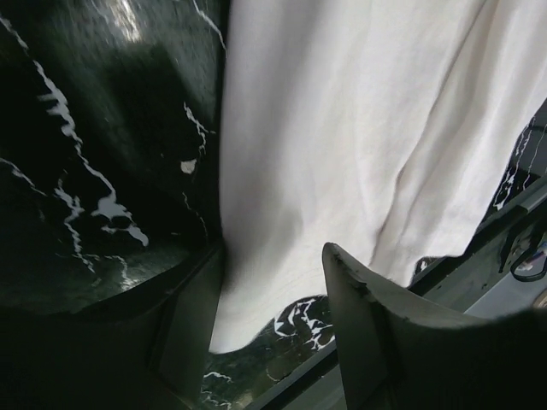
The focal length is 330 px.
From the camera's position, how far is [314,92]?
0.409ft

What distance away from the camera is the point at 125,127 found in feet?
0.347

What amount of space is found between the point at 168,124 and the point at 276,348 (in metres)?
0.170

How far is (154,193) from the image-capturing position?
122 millimetres

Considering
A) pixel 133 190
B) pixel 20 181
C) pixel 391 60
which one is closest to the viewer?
pixel 20 181

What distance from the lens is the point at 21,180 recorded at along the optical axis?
0.320 feet

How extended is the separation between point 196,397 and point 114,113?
9.6 cm

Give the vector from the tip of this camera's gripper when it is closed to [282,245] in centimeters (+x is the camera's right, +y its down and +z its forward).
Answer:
(0.6, -0.2, 0.8)

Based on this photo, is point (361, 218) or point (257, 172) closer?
point (257, 172)

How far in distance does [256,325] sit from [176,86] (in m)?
0.133

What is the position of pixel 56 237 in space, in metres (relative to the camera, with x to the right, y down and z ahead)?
(-0.073, 0.010, 0.111)

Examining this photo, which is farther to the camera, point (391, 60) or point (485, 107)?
point (485, 107)

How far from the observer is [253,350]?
0.688ft

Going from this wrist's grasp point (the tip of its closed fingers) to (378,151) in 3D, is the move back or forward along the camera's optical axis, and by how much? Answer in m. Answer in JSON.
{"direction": "forward", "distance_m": 0.019}

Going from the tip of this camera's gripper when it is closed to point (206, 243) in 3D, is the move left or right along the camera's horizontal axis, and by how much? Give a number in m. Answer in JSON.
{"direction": "left", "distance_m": 0.028}

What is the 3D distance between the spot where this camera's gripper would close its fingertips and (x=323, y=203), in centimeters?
3.6

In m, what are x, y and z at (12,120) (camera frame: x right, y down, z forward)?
(-0.071, -0.024, 0.090)

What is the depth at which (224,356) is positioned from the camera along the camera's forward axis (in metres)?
0.196

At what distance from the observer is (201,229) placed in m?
0.141

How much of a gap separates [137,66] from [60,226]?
0.191 feet

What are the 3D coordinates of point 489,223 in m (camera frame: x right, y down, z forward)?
(0.227, 0.016, 0.349)

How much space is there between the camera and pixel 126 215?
0.120m

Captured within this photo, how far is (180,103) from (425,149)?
138mm

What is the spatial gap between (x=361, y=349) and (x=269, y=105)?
0.282 ft

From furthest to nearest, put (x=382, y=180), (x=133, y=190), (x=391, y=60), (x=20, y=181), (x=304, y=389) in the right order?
(x=304, y=389), (x=382, y=180), (x=391, y=60), (x=133, y=190), (x=20, y=181)

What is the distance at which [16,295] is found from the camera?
0.372ft

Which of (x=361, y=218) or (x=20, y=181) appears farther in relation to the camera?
(x=361, y=218)
